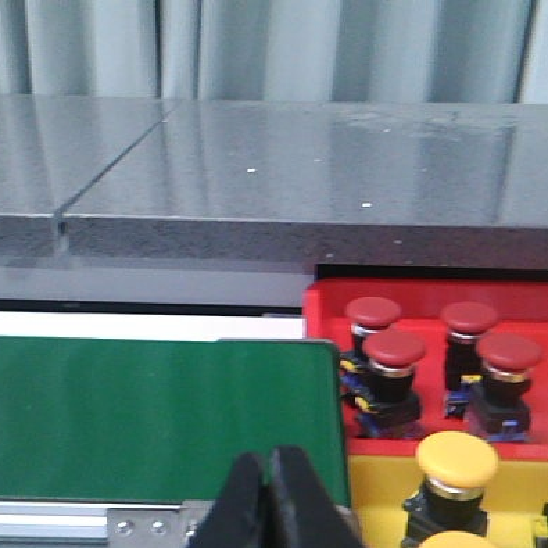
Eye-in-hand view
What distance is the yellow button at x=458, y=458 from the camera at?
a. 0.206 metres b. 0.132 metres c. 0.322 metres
c
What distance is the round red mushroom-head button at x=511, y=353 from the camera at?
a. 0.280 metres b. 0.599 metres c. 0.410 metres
c
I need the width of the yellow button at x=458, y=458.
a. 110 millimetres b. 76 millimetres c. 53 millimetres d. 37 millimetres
d
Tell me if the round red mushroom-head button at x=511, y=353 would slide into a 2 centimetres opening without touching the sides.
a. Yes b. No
b
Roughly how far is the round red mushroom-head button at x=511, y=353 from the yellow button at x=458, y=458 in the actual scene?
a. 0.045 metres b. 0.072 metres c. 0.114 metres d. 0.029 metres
c
